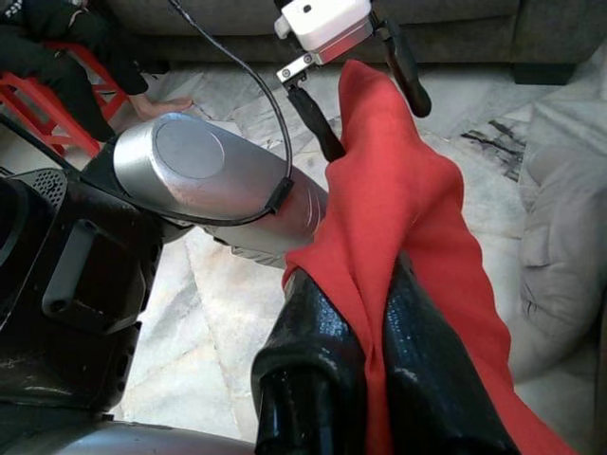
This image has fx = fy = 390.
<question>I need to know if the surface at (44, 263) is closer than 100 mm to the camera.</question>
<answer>no</answer>
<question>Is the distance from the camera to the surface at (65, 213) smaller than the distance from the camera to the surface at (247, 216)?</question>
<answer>yes</answer>
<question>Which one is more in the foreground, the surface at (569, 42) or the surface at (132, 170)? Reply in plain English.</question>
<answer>It looks like the surface at (132, 170) is nearer.</answer>
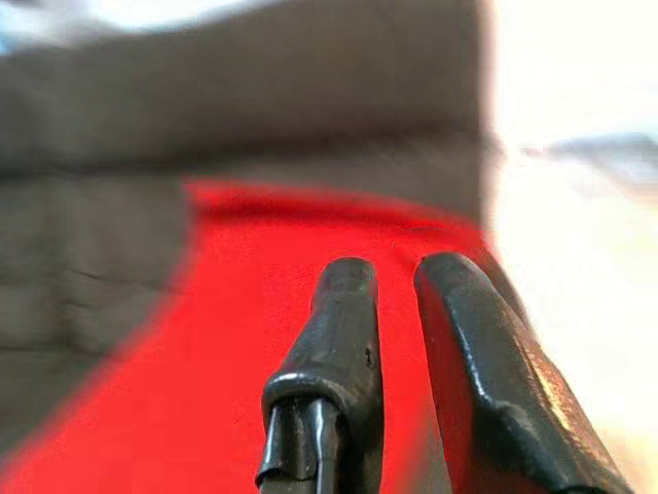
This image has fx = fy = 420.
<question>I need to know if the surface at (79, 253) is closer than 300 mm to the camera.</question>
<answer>no</answer>
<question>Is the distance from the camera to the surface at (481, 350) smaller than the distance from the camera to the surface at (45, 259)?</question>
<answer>yes</answer>
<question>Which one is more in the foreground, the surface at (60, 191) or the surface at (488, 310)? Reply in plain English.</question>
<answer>It looks like the surface at (488, 310) is nearer.</answer>
